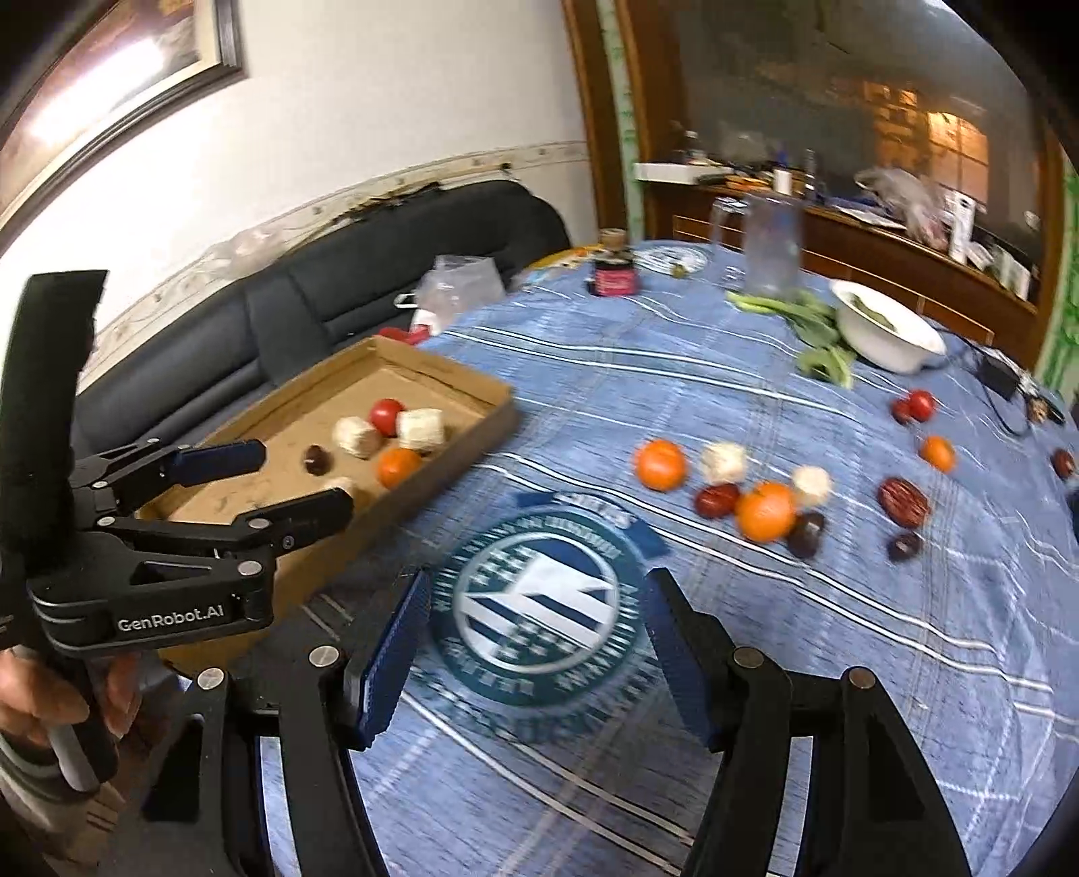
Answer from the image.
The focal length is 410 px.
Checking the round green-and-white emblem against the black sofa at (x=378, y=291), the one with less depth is the round green-and-white emblem.
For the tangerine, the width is 3.4 cm.
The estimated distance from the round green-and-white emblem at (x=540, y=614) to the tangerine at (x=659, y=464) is 11.3 cm.
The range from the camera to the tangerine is 24.2 cm.
